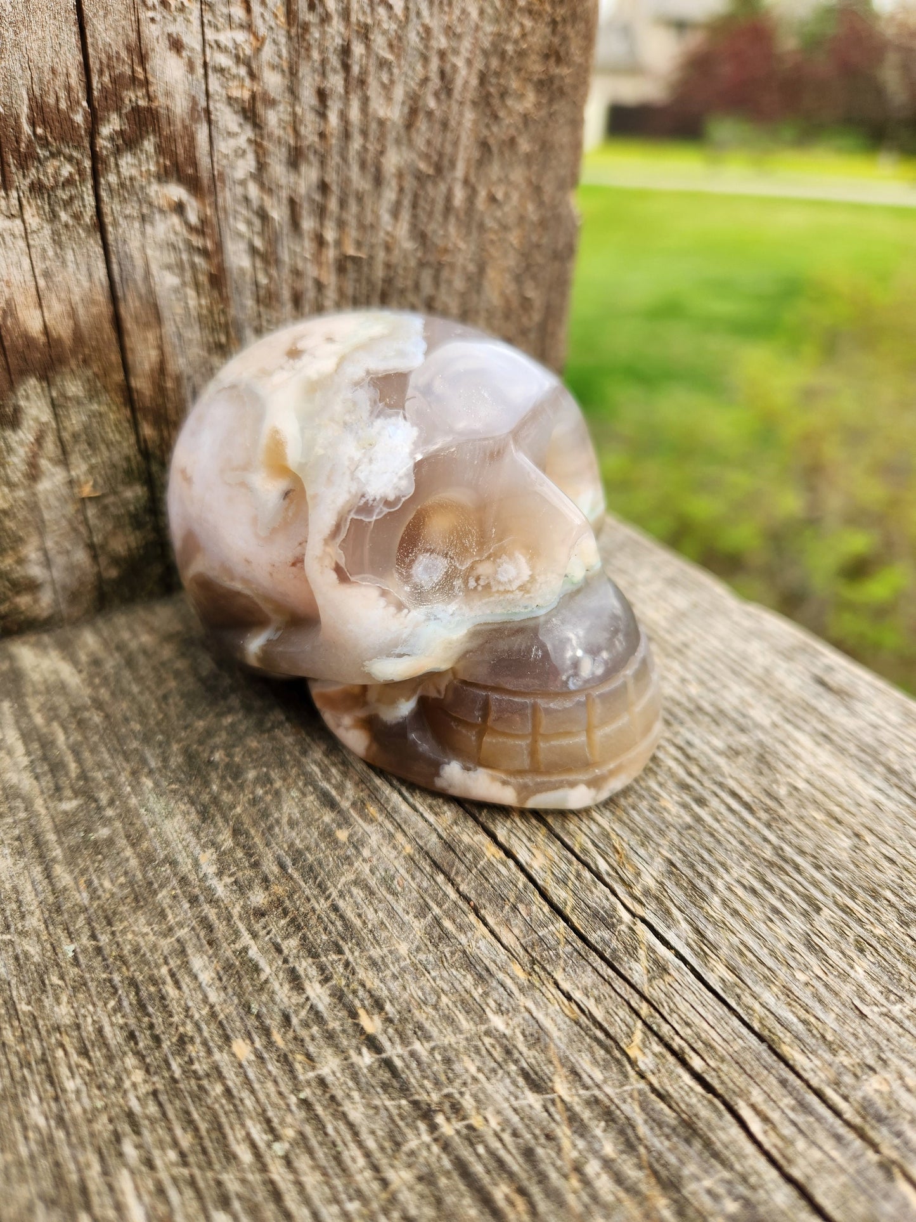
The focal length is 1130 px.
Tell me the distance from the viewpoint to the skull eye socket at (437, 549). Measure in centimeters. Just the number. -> 13.9
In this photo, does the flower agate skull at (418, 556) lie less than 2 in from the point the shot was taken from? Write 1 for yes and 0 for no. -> 0
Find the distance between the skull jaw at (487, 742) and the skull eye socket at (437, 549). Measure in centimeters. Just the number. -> 2.5
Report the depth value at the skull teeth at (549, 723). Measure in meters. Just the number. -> 0.140
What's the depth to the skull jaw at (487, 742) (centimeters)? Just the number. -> 14.2
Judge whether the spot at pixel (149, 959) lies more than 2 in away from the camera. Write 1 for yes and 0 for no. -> 1
